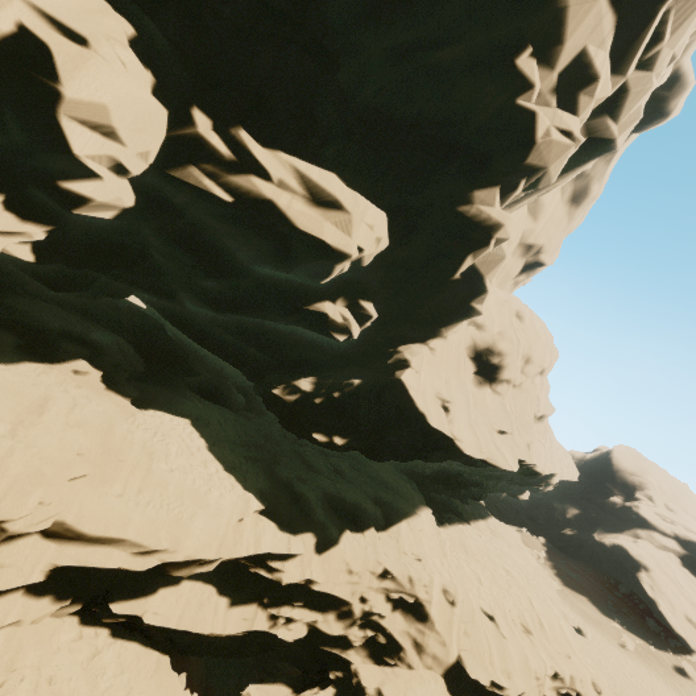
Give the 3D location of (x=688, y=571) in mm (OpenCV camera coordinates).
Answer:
(43201, 28119, 53839)

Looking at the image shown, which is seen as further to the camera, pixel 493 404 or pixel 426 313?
pixel 493 404

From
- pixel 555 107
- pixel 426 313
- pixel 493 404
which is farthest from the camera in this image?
pixel 493 404

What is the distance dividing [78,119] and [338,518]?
53.8 feet

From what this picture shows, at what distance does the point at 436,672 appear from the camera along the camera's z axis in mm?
16924

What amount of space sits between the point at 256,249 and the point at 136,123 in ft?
16.4

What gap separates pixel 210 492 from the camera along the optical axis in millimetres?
14322

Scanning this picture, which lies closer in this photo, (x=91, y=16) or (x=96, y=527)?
(x=91, y=16)

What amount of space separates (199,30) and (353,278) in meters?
9.38

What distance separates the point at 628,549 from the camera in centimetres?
5530

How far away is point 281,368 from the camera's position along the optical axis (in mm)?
20510

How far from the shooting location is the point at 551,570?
56.6m

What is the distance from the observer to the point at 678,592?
5027 cm

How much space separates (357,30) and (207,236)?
27.2 feet

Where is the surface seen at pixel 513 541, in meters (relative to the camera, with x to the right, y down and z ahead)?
(14.85, 17.15, 38.28)

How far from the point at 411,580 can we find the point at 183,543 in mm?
10114

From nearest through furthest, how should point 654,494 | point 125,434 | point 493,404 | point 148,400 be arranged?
point 125,434 < point 148,400 < point 493,404 < point 654,494

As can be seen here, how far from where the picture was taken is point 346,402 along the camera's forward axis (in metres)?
18.1

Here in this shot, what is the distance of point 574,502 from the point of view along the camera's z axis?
231 ft

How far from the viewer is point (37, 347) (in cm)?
1345

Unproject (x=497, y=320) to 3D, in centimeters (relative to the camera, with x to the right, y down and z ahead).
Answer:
(887, -166, 2465)

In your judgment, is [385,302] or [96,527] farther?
[385,302]

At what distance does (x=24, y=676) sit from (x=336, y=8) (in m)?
19.5
